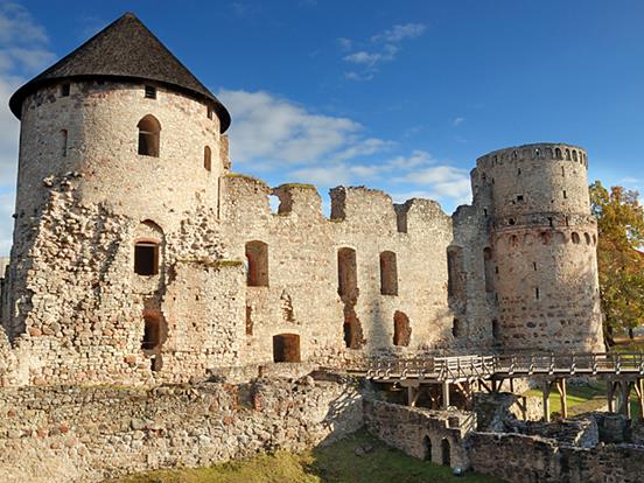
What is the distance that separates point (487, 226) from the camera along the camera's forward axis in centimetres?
3195

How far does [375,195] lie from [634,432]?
46.5 ft

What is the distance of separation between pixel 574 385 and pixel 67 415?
74.5ft

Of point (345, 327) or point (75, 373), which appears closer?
point (75, 373)

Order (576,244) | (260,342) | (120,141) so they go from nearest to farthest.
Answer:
(120,141) < (260,342) < (576,244)

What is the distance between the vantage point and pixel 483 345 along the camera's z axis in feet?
101

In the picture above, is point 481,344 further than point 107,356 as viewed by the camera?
Yes

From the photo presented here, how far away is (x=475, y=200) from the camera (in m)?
32.1

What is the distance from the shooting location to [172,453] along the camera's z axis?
15919mm

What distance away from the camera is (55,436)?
48.7 feet

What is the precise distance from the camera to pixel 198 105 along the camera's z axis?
2169 cm

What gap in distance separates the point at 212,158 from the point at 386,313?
1045cm

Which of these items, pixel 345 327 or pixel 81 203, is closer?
pixel 81 203

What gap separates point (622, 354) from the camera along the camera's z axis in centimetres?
2213

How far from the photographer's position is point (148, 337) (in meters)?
21.0

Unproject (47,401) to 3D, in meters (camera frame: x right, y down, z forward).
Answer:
(-6.34, 3.71, 14.93)

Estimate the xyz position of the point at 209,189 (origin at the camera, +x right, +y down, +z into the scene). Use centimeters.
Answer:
(-385, -178, 2210)

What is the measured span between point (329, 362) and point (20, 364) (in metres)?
11.9

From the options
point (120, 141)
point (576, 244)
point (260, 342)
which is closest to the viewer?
point (120, 141)

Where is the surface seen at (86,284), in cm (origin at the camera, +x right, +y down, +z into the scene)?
(-678, 123, 1864)

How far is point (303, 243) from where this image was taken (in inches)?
1008

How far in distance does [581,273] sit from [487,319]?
16.1ft

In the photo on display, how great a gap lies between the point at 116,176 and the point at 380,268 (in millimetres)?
13404
